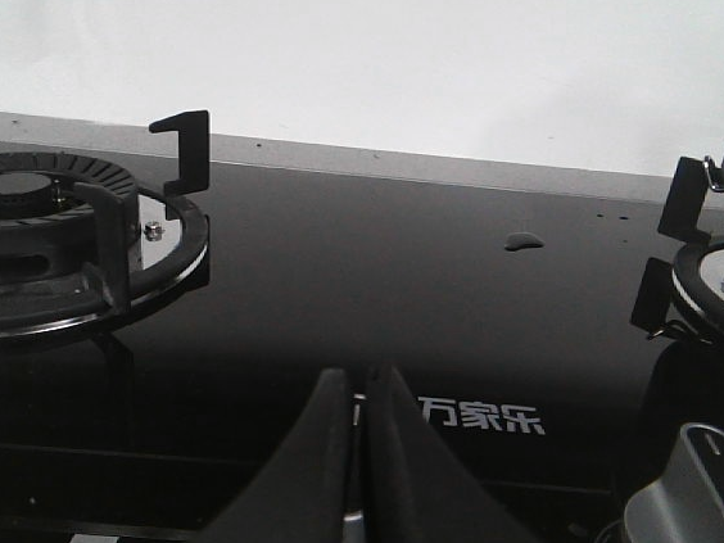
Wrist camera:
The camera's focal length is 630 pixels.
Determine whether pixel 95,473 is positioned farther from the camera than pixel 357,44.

no

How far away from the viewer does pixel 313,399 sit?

99 millimetres

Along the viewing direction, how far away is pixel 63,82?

526 millimetres

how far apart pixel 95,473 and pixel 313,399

131 millimetres

